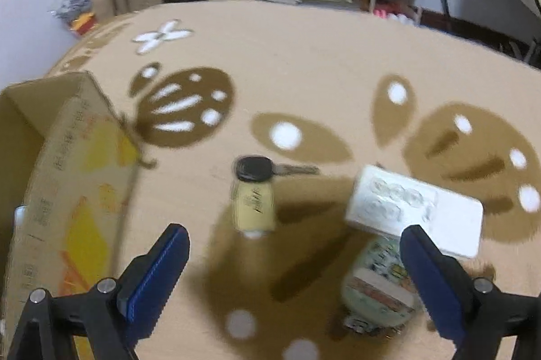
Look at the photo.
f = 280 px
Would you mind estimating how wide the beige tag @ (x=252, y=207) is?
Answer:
Around 3cm.
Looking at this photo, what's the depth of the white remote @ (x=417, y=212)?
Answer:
Around 19cm.
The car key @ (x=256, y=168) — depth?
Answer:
Around 22cm.
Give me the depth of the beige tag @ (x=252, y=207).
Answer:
Around 21cm.
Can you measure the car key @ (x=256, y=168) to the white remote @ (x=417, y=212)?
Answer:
Around 13cm.
